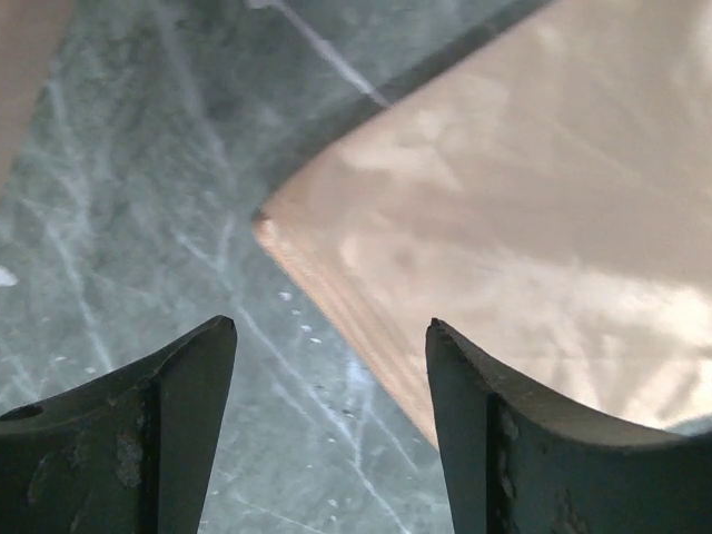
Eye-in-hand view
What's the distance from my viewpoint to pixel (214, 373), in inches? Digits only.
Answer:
4.9
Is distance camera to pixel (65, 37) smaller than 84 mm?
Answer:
No.
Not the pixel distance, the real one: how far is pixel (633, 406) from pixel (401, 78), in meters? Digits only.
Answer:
0.238
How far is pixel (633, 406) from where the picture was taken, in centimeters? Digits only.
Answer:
29.1
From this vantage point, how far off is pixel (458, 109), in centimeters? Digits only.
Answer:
21.8
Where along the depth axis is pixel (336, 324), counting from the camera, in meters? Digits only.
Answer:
0.252
